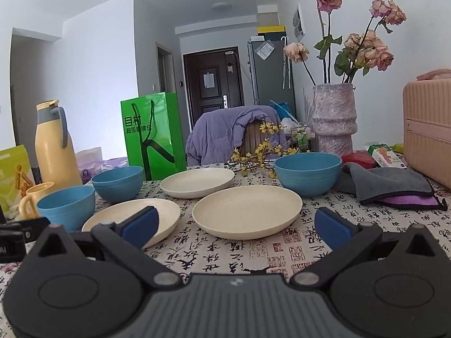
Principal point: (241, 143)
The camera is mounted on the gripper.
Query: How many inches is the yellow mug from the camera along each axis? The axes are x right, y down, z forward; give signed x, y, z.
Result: (-20.2, 4.0, 17.6)
